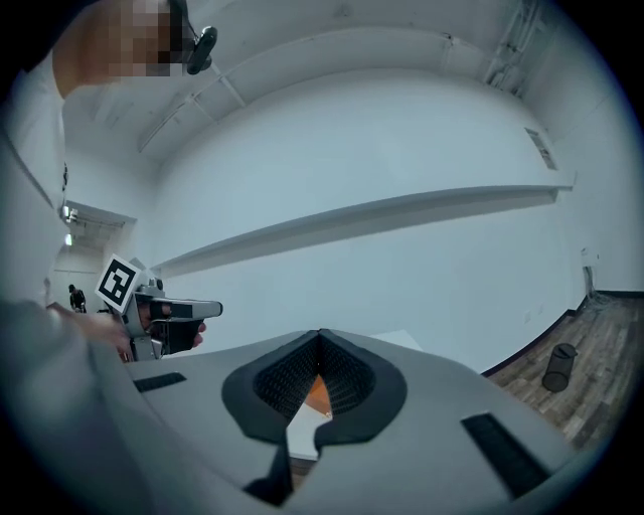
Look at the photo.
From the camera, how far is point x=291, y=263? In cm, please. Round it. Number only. 107
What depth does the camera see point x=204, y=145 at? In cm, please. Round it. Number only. 127
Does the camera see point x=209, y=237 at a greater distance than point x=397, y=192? yep
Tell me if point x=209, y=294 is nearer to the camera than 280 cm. yep
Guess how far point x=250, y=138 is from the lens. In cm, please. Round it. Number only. 110
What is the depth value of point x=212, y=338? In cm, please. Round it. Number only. 118
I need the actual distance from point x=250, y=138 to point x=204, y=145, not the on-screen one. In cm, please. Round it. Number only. 75
